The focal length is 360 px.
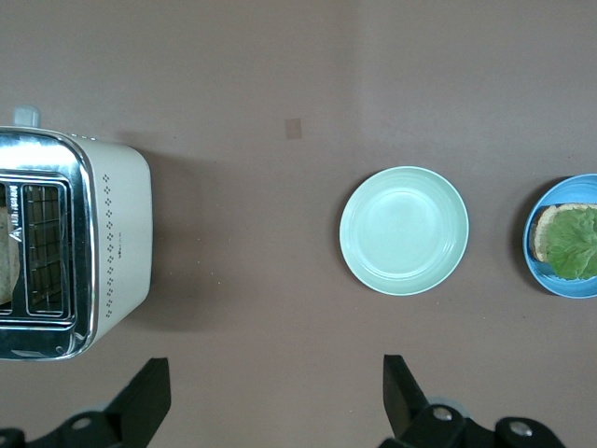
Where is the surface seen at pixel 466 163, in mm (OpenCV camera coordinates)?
(257, -100, 560)

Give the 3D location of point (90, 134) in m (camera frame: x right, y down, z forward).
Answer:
(-0.313, -0.138, 0.533)

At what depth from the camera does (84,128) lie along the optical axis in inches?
20.91

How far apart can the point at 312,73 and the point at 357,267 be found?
0.30m

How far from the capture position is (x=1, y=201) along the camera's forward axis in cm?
37.4

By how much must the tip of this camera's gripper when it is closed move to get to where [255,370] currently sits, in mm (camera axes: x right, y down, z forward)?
(-66, 172, 430)

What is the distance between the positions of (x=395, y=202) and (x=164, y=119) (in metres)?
0.37

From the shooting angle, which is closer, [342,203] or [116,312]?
[116,312]

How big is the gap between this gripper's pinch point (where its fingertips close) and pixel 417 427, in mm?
77

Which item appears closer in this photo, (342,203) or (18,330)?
(18,330)

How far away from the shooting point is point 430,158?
1.826ft

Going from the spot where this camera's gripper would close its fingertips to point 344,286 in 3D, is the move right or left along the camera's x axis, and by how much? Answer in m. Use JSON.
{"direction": "right", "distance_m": 0.080}

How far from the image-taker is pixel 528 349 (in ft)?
1.99

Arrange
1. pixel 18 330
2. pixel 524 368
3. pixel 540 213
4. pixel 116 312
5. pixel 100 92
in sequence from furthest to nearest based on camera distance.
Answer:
pixel 524 368 > pixel 540 213 > pixel 100 92 > pixel 116 312 > pixel 18 330

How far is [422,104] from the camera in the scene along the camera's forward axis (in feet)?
1.79

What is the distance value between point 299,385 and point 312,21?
1.871 feet

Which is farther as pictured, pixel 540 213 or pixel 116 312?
pixel 540 213

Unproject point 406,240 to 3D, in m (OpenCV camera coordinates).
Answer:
(0.164, 0.019, 0.565)

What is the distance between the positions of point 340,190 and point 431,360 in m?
0.32

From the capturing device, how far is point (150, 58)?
521mm

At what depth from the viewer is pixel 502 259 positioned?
0.58 m

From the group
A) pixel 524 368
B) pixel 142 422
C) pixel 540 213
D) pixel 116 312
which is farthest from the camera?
pixel 524 368

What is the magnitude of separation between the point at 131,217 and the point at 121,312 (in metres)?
0.12

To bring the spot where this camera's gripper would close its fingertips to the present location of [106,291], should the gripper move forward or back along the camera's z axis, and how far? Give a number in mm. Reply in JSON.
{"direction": "forward", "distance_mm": 246}

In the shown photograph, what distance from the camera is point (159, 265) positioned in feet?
1.85

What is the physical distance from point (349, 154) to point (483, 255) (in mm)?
273

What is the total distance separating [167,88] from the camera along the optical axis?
52.8cm
